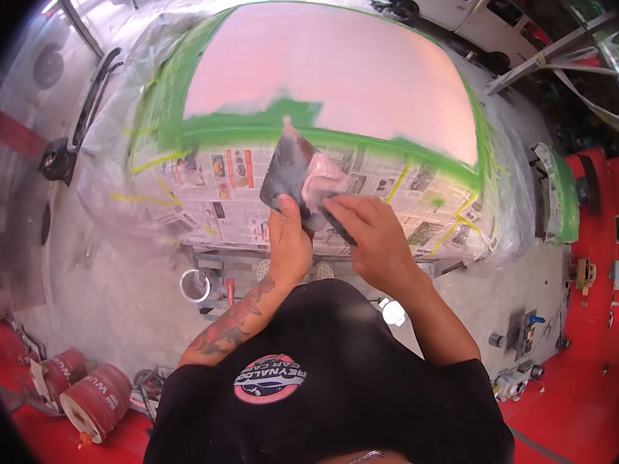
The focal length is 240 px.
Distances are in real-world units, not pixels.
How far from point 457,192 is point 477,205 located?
211 millimetres

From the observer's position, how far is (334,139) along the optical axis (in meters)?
0.773

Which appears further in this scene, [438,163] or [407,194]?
[407,194]

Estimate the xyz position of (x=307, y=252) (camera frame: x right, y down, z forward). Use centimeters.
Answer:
(-0.2, 2.5, 28.5)

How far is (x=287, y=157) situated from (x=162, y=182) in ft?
2.760

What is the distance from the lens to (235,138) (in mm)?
746

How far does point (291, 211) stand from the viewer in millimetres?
270

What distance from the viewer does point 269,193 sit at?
10.41 inches

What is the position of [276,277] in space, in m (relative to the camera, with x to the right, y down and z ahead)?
(-0.042, 0.057, 0.297)

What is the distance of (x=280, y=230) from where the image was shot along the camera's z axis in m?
0.279

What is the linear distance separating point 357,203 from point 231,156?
638mm

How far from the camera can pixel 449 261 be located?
150.5 centimetres

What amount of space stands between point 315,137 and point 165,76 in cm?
88.2

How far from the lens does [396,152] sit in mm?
802

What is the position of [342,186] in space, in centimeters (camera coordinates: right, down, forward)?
(4.7, -6.5, 34.0)

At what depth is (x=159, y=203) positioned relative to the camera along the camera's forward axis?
95.5 centimetres

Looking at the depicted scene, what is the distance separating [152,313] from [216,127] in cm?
217.5

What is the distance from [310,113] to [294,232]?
634 mm

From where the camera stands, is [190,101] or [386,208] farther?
[190,101]

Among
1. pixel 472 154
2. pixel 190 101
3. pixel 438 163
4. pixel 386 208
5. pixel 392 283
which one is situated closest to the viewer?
pixel 392 283

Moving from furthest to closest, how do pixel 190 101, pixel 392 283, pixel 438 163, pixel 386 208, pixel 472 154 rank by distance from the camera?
pixel 472 154 → pixel 438 163 → pixel 190 101 → pixel 386 208 → pixel 392 283

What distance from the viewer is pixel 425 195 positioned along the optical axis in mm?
966

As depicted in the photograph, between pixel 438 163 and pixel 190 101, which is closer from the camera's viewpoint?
pixel 190 101
